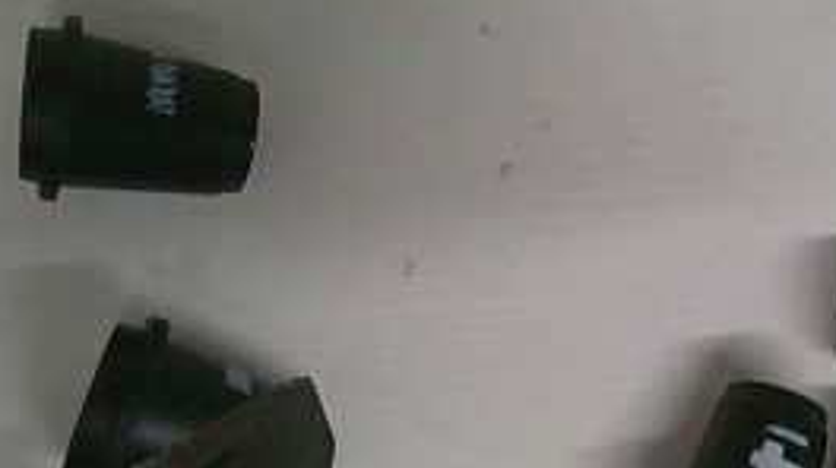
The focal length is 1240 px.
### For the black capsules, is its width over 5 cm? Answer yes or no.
No.

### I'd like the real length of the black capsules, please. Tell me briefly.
Looks like 4.3 cm.

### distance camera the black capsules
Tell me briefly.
Approximately 23.5 cm.

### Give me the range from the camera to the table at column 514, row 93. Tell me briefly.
Its depth is about 28.6 cm.

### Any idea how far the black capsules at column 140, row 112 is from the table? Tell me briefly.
I'd say 8.6 cm.

